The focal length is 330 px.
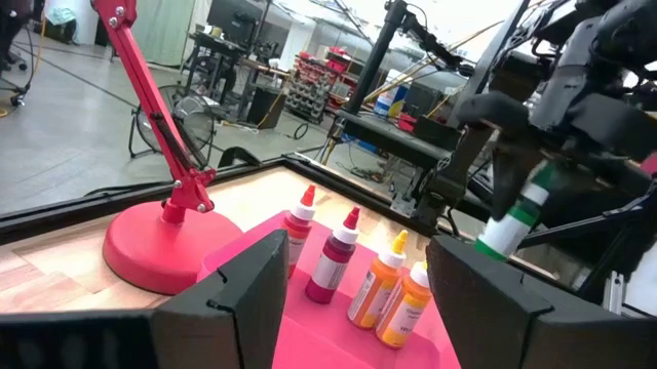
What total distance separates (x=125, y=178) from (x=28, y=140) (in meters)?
0.645

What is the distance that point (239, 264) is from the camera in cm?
7.8

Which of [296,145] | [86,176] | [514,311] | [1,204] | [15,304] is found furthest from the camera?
[296,145]

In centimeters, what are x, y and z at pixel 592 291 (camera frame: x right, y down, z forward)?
(53.8, 21.3, 67.6)

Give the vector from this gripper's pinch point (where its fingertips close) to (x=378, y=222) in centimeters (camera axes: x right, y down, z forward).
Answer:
(9.4, 5.8, 62.9)

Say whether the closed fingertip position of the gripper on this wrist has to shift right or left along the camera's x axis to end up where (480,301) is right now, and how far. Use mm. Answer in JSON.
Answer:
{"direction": "right", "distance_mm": 24}

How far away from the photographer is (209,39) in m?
3.383

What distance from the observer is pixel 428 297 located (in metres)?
0.353

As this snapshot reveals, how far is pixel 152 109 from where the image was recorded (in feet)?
1.156

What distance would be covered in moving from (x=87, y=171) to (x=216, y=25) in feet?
7.743

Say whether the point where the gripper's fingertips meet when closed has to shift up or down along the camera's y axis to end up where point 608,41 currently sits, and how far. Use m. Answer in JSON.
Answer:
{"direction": "up", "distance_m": 0.139}

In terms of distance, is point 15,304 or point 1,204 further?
point 1,204

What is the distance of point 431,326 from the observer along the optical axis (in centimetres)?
40.8

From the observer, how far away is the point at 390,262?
35.9cm

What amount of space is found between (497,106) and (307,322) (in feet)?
0.962

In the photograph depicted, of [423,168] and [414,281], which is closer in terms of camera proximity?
[414,281]

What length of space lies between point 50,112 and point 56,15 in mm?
2216

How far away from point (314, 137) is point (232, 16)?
1616 millimetres

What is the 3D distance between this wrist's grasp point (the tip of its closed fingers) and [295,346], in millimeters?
204

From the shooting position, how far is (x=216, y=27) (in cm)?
361.6

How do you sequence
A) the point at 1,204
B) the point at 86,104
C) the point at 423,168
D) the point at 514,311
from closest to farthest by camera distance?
the point at 514,311
the point at 423,168
the point at 1,204
the point at 86,104

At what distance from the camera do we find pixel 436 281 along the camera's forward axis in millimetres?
97

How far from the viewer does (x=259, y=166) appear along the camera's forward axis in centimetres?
75.4

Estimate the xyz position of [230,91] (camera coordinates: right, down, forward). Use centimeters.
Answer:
(-112.3, -107.6, 369.3)

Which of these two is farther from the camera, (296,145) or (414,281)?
(296,145)

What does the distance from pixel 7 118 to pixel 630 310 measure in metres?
3.189

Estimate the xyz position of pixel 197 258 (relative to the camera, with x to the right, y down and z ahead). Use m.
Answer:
(-0.144, 0.076, 0.356)
